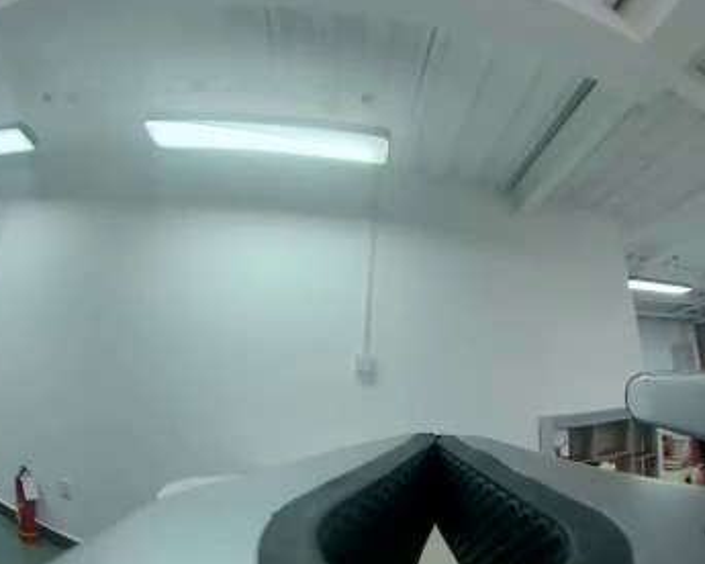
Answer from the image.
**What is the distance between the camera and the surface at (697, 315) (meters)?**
Somewhere near 3.651m.

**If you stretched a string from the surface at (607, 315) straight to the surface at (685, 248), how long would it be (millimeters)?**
I get 2095mm.

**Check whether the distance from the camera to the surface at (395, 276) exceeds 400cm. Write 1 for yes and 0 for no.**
0

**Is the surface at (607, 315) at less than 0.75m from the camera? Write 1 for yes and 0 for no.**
0

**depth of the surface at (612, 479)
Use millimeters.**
It's about 54mm away.

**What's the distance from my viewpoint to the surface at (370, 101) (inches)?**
Roughly 58.4in.

